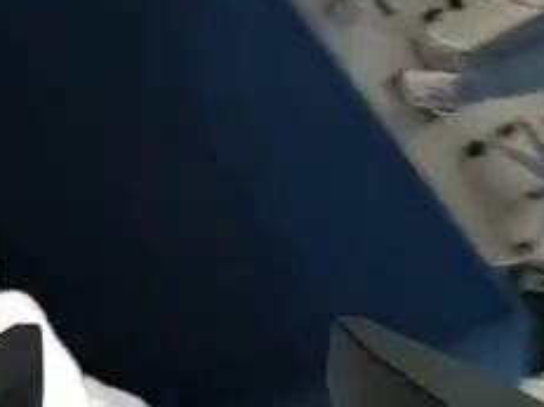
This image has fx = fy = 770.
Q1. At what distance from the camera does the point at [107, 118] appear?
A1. 34.8 cm.

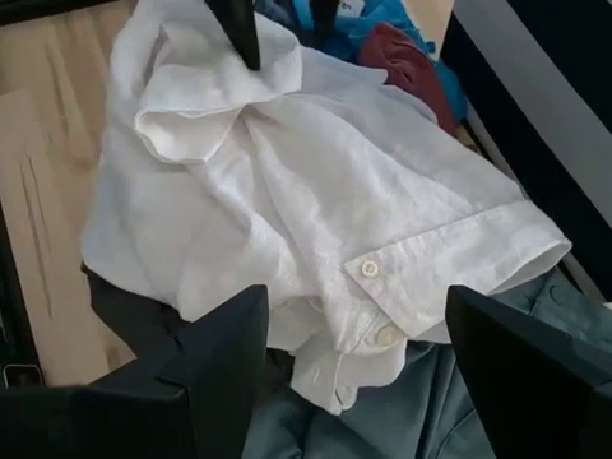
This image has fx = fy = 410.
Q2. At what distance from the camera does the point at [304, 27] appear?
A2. 45.5 cm.

